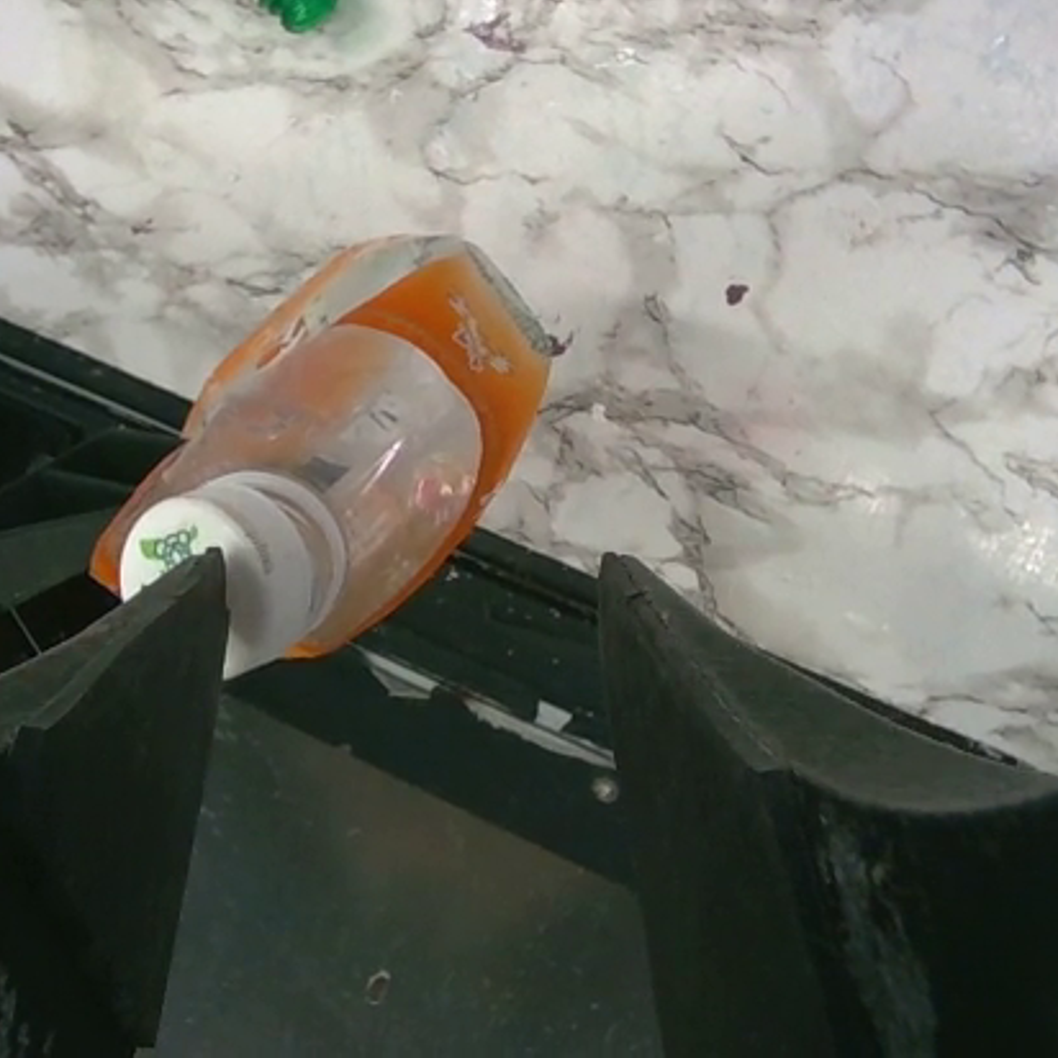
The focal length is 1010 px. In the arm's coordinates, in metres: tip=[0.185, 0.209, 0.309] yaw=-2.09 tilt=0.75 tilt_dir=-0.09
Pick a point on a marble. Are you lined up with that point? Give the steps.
Marble: pixel (864, 134)
Going straight down, the gripper lands at: (704, 362)
Gap right in the image ≈ 0.058 m
Gap up in the image ≈ 0.088 m
Image right, in the arm's axes = (cos(yaw), sin(yaw)) = (cos(-2.09), sin(-2.09)) = (-0.496, -0.868)
Image up, in the arm's axes = (-sin(yaw), cos(yaw)) = (0.868, -0.496)
Move = gap right × image right + gap up × image up = 0.058 × (-0.496, -0.868) + 0.088 × (0.868, -0.496) = (0.048, -0.094) m
New position = tip + move = (0.185, 0.209) + (0.048, -0.094) = (0.233, 0.115) m
Length of the move = √(0.048² + (-0.094)²) = 0.106 m
Lined up (within 0.02 m)? 0.106 ≥ 0.02, so no
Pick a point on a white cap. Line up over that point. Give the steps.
White cap: pixel (276, 532)
Going straight down, the gripper lands at: (704, 362)
Gap right in the image ≈ -0.023 m
Gap up in the image ≈ 0.005 m, ignoring height (the point only appears below the landing spot because of the viewpoint)
Image right, in the arm's axes = (cos(yaw), sin(yaw)) = (cos(-2.09), sin(-2.09)) = (-0.496, -0.868)
Image up, in the arm's axes = (-sin(yaw), cos(yaw)) = (0.868, -0.496)
Move = gap right × image right + gap up × image up = -0.023 × (-0.496, -0.868) + 0.005 × (0.868, -0.496) = (0.016, 0.017) m
New position = tip + move = (0.185, 0.209) + (0.016, 0.017) = (0.201, 0.226) m
Length of the move = √(0.016² + 0.017²) = 0.023 m
Already lined up (within 0.02 m)? 0.023 ≥ 0.02, so no
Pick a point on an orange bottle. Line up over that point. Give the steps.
Orange bottle: pixel (360, 427)
Going straight down, the gripper lands at: (704, 362)
Gap right in the image ≈ -0.026 m
Gap up in the image ≈ 0.016 m, ignoring height (the point only appears below the landing spot because of the viewpoint)
Image right, in the arm's axes = (cos(yaw), sin(yaw)) = (cos(-2.09), sin(-2.09)) = (-0.496, -0.868)
Image up, in the arm's axes = (-sin(yaw), cos(yaw)) = (0.868, -0.496)
Move = gap right × image right + gap up × image up = -0.026 × (-0.496, -0.868) + 0.016 × (0.868, -0.496) = (0.027, 0.015) m
New position = tip + move = (0.185, 0.209) + (0.027, 0.015) = (0.212, 0.224) m
Length of the move = √(0.027² + 0.015²) = 0.031 m
Already lined up (within 0.02 m)? 0.031 ≥ 0.02, so no
